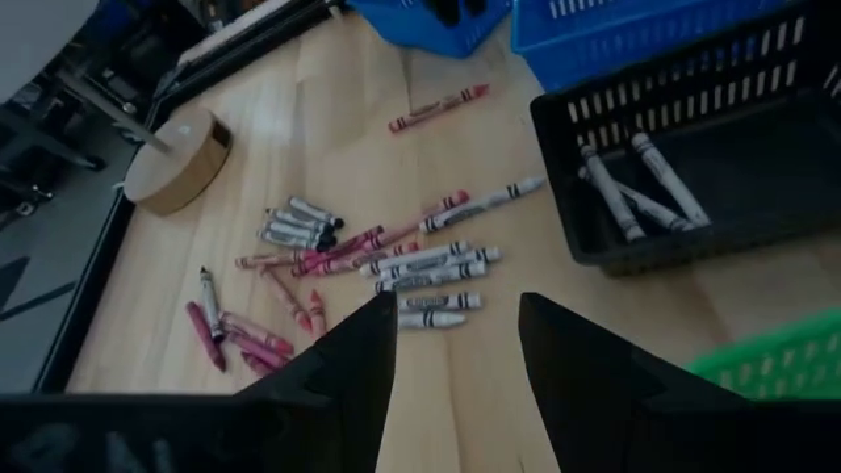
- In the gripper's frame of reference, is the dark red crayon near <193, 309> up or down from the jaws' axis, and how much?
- Down by 12.7 cm
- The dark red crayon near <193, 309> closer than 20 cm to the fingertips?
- No
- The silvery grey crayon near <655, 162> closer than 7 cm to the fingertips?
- No
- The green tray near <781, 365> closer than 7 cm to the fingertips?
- No
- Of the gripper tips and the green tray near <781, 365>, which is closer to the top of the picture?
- The gripper tips
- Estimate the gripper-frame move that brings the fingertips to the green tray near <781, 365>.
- Right by 11.8 cm / down by 3.8 cm / forward by 3.0 cm
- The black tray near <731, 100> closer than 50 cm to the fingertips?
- Yes
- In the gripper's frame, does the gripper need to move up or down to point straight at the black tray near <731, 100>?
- Up
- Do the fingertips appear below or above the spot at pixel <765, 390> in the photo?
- Above
